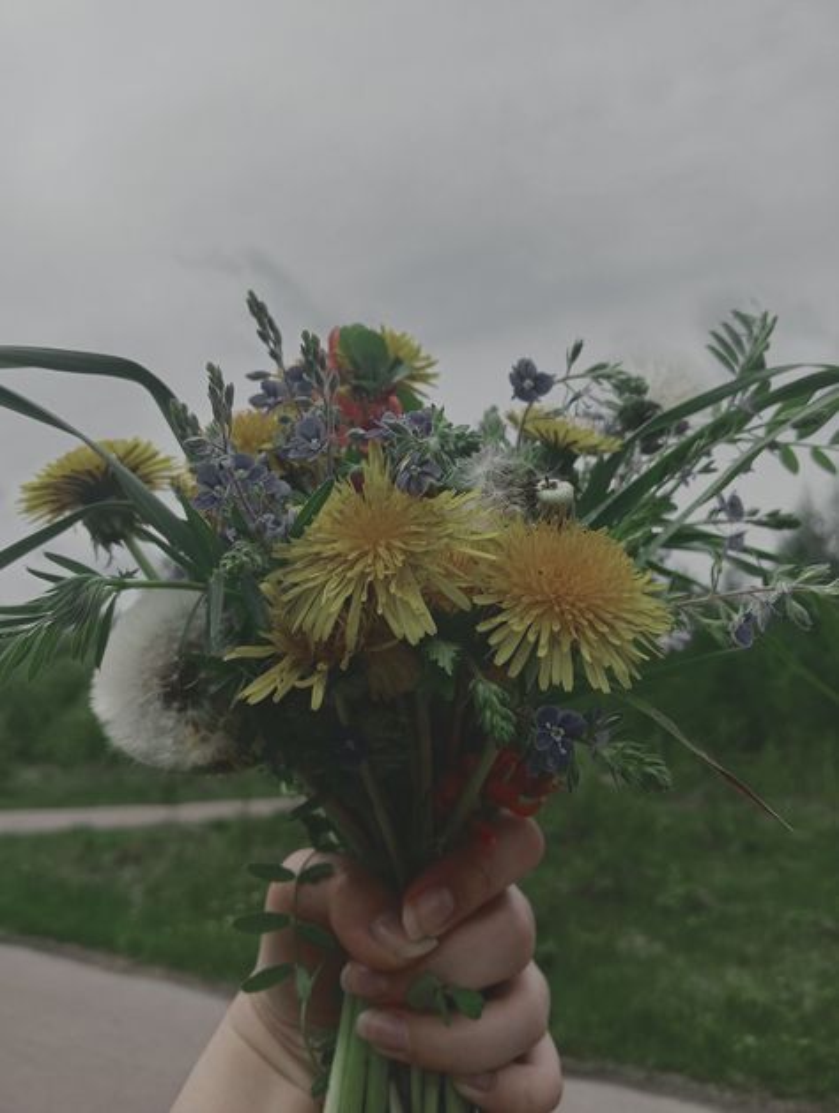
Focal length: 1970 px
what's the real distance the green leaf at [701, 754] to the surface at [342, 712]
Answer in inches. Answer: Best guess: 3.4 inches.
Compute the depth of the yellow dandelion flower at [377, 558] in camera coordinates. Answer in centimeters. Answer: It's roughly 44.2 centimeters from the lens.
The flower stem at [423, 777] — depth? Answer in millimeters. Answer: Roughly 500 millimeters from the viewpoint.
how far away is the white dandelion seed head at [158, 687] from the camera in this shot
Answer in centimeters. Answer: It's about 49.6 centimeters away.
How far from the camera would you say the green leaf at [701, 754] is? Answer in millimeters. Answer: I'd estimate 466 millimeters.
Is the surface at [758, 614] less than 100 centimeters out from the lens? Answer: yes
